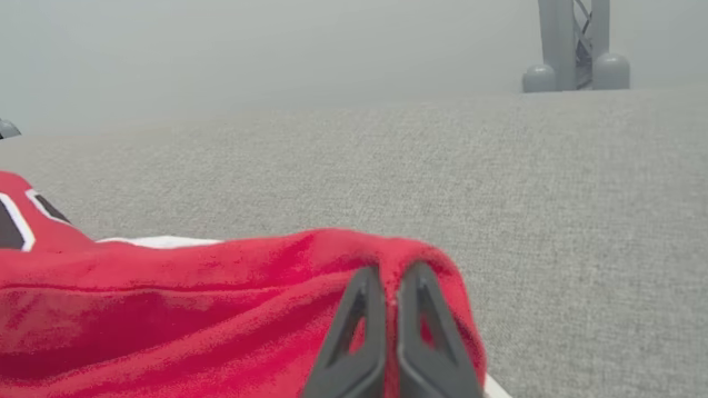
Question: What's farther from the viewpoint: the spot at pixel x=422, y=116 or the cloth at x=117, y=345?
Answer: spot at pixel x=422, y=116

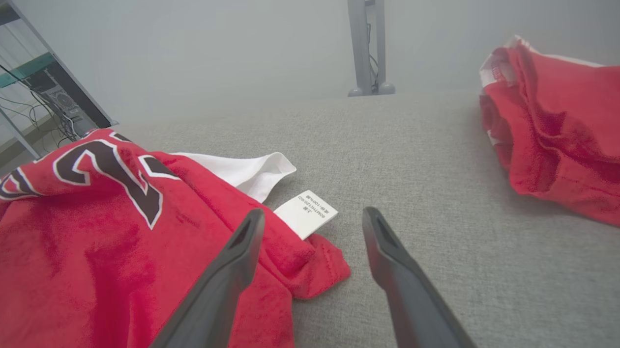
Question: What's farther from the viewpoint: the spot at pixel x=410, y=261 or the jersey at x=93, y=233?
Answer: jersey at x=93, y=233

